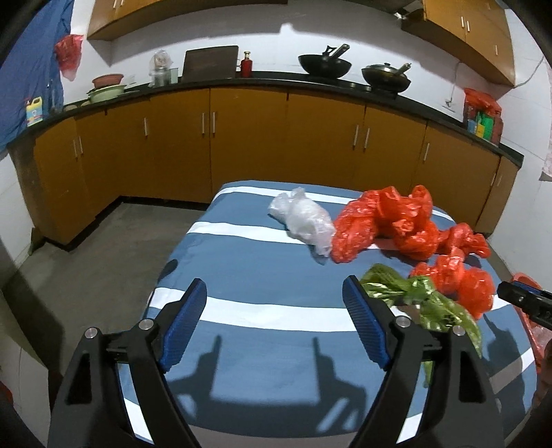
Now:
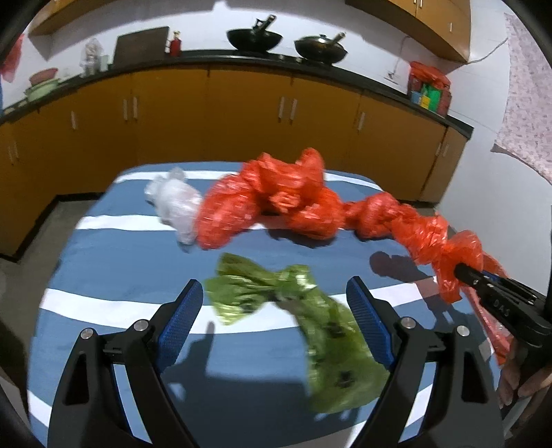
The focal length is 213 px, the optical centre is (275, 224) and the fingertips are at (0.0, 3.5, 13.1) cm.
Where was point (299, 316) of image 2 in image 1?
[421, 314]
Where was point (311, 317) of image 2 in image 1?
[431, 313]
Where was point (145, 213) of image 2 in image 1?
[270, 226]
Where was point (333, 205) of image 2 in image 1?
[434, 232]
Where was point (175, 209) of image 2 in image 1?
[320, 226]
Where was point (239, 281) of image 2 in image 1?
[378, 287]
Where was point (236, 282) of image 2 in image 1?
[375, 289]
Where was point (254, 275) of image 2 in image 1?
[394, 282]
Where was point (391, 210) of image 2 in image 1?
[469, 238]
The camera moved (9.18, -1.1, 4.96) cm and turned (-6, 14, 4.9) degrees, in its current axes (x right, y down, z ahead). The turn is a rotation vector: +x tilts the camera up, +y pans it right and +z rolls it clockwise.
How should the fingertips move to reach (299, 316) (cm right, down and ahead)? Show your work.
In image 1: (421, 314)
Lens distortion: too large to triangulate
Depth ≈ 16.2 cm
Right of the camera ≈ 1.9 cm
Down from the camera ≈ 7.5 cm
Offset = (right, down, depth) - fingertips = (1.9, 7.5, 16.2) - (0.0, 3.5, 13.1) = (1.9, 4.0, 3.1) cm
Would the fingertips close on that exact spot? no
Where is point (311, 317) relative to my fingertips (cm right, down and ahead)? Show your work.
In image 1: (431, 313)
Lens distortion: too large to triangulate
Depth ≈ 14.7 cm
Right of the camera ≈ 2.7 cm
Down from the camera ≈ 7.0 cm
Offset = (right, down, depth) - fingertips = (2.7, 7.0, 14.7) - (0.0, 3.5, 13.1) = (2.7, 3.5, 1.6) cm
Would the fingertips close on that exact spot? no
